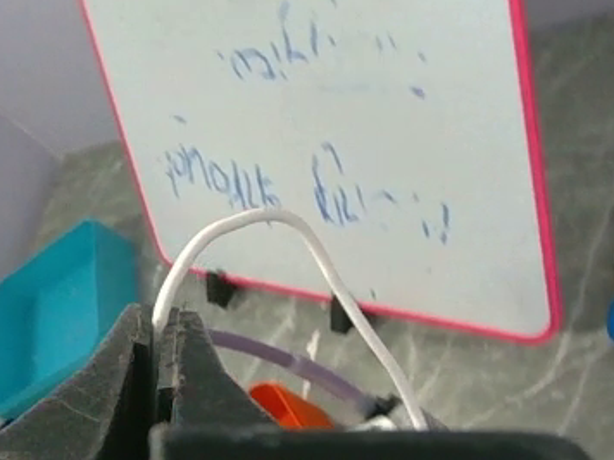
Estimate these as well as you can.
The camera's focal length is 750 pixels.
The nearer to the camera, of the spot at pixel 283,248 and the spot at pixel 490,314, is the spot at pixel 490,314.
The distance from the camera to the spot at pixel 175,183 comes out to 27.2 inches.
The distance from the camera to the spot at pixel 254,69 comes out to 22.1 inches.
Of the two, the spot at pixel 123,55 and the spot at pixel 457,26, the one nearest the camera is the spot at pixel 457,26.
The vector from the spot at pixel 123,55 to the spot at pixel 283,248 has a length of 9.0 inches.
